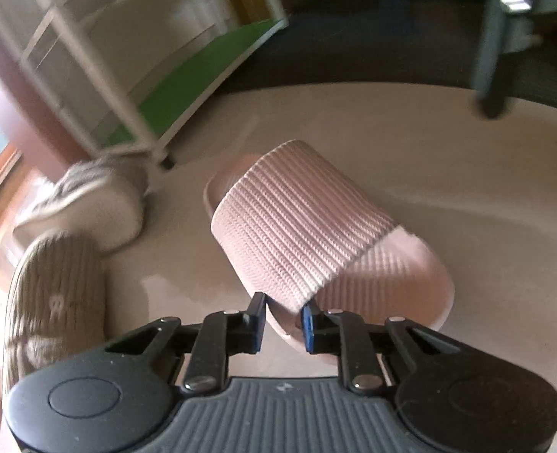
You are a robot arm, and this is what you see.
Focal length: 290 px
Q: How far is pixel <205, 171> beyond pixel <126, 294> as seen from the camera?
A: Roughly 7.8cm.
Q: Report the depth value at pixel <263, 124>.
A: Roughly 38.0cm.
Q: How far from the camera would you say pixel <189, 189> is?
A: Roughly 34.1cm.
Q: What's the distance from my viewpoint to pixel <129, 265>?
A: Roughly 29.6cm.
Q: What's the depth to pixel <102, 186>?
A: Roughly 26.3cm.
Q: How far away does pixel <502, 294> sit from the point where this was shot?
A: Roughly 15.9cm.
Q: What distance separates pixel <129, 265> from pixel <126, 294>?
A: Roughly 3.7cm.
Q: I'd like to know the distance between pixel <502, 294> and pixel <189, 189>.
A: Roughly 34.4cm.
